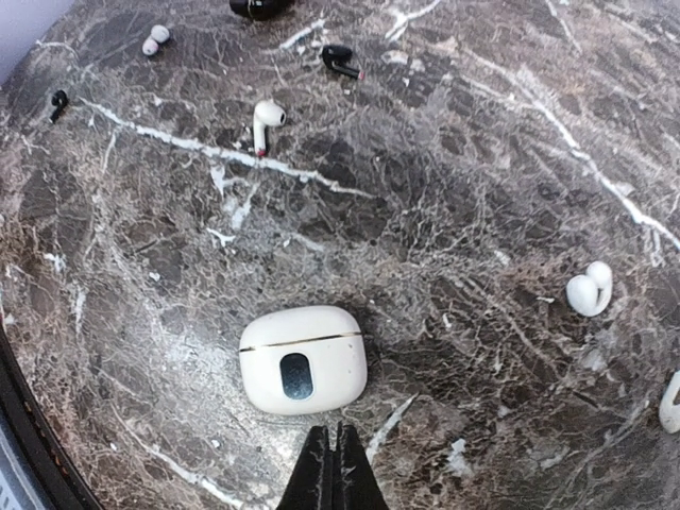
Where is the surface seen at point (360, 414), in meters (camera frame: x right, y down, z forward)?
(0.014, 0.070, 0.151)

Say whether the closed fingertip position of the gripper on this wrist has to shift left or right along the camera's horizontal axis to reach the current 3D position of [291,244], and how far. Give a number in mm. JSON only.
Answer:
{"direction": "left", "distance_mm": 19}

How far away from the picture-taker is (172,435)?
0.162m

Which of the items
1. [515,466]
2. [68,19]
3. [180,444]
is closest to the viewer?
[515,466]

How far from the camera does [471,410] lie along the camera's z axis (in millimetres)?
143

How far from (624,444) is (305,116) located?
24.6 centimetres

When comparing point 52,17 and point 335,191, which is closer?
point 335,191

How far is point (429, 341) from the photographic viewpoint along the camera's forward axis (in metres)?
0.155

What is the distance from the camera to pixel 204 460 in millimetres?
156

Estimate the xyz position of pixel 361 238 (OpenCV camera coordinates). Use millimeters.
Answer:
(15, -8, 173)

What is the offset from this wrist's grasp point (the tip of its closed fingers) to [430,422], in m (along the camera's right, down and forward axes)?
(0.044, 0.021, 0.051)

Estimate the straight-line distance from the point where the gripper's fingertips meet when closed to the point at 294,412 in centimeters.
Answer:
5.0

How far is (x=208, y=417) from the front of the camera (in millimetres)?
162

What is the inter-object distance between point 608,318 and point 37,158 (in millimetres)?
428

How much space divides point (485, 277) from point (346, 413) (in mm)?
88

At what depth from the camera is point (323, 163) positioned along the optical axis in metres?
0.188

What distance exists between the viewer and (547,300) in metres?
0.149

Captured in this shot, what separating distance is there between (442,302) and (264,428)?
101 mm

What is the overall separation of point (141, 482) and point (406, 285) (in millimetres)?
179

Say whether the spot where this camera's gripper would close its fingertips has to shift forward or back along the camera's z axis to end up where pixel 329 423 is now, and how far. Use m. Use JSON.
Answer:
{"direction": "forward", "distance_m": 0.059}

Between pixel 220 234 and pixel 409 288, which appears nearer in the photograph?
pixel 409 288

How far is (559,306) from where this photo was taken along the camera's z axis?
147 mm

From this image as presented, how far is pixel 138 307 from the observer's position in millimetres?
185

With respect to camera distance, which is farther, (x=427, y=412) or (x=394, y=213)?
(x=394, y=213)

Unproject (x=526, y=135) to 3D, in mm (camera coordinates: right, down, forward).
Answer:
(107, -66, 172)

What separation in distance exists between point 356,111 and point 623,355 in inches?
7.56

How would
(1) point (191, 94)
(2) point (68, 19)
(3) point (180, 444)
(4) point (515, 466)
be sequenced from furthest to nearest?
(2) point (68, 19) → (1) point (191, 94) → (3) point (180, 444) → (4) point (515, 466)
